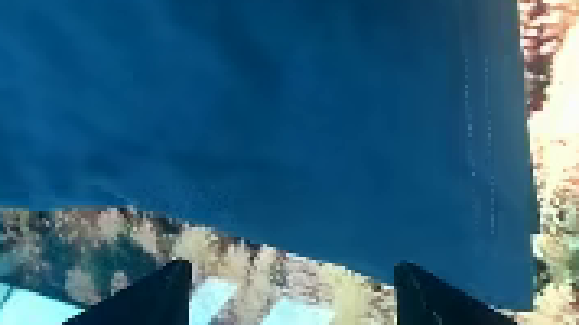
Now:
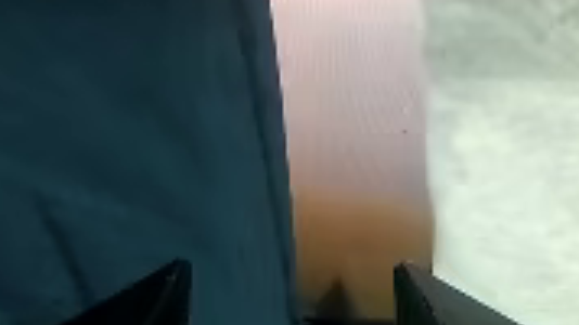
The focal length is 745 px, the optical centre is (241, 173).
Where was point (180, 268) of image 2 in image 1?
on the gripper
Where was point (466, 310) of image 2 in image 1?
on the gripper
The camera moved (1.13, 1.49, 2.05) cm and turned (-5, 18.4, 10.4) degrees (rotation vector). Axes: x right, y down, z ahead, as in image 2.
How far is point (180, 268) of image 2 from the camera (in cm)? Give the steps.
In image 1: it moves with the camera, so can't triangulate
Estimated depth ≈ 16.0 cm
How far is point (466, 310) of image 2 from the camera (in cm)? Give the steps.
In image 1: it moves with the camera, so can't triangulate
Estimated depth ≈ 13.4 cm
